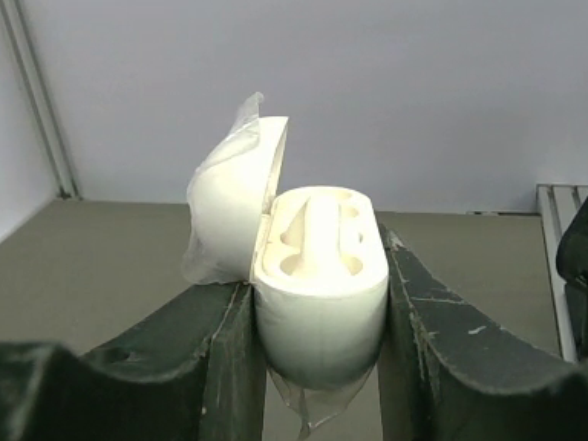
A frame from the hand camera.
Of point (86, 173) and point (209, 179), the camera is closer to point (209, 179).
A straight line from point (209, 179) to point (496, 77) would be sixty-nine centimetres long.
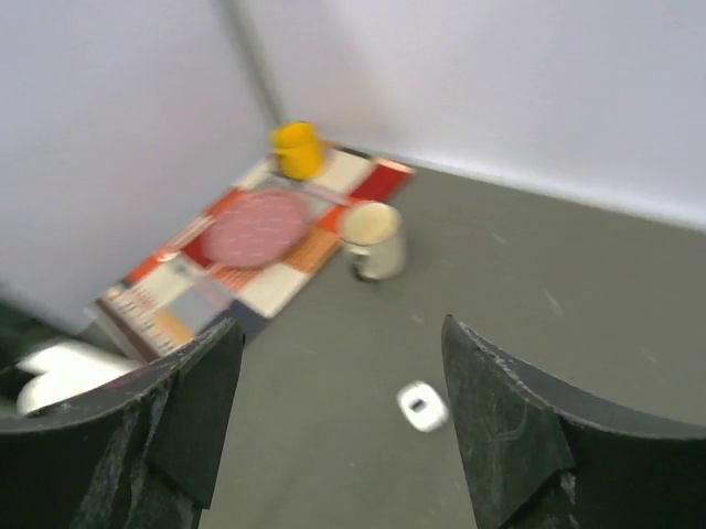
Of point (148, 128) and point (223, 463), the camera is closer to point (223, 463).
A straight line from point (129, 300) to point (305, 332) would be thirty-five centimetres long.
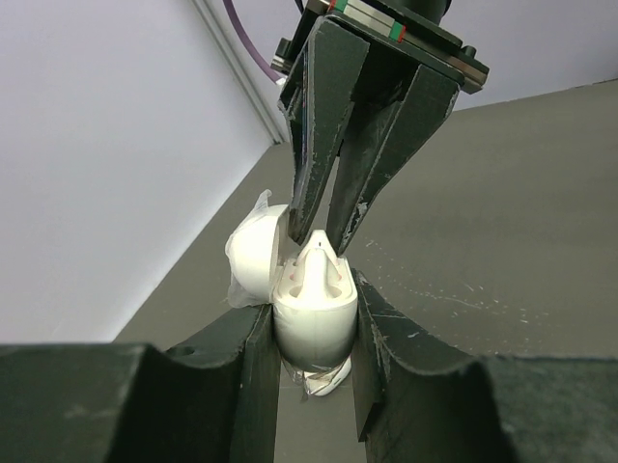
Of point (102, 338) and point (266, 424), the camera is closer to point (266, 424).
A straight line from point (431, 24) to point (47, 55) would be sixty-six centimetres long.
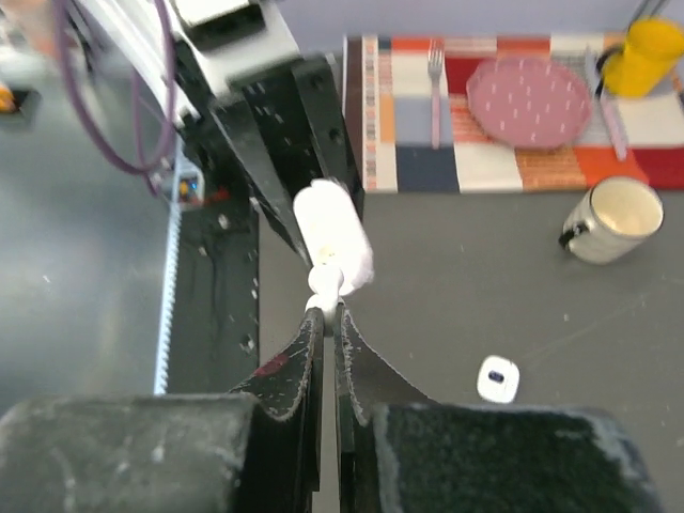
Of point (298, 26) and point (229, 468), the camera is closer to point (229, 468).
A straight line from point (234, 68) to point (538, 227) would be forty-nine centimetres long.
